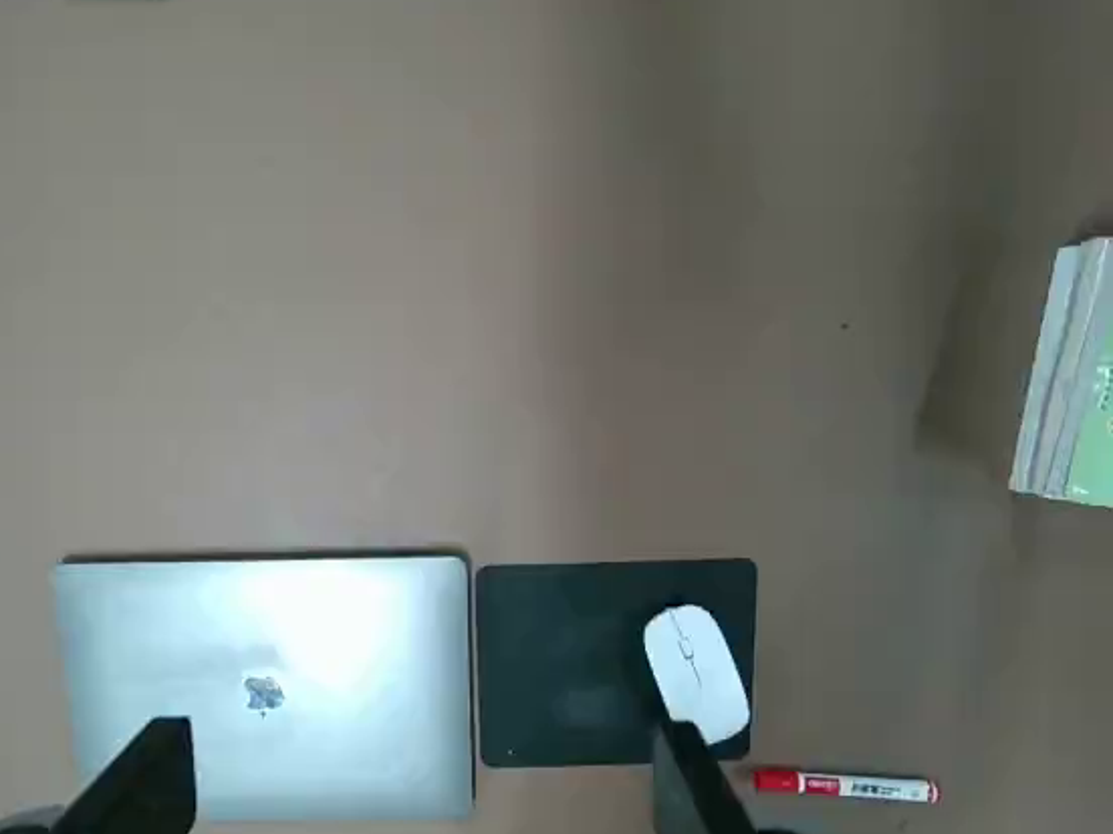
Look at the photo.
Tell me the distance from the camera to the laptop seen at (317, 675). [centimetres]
The depth is 58.5 centimeters.
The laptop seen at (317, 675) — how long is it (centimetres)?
About 30.5 centimeters, I think.
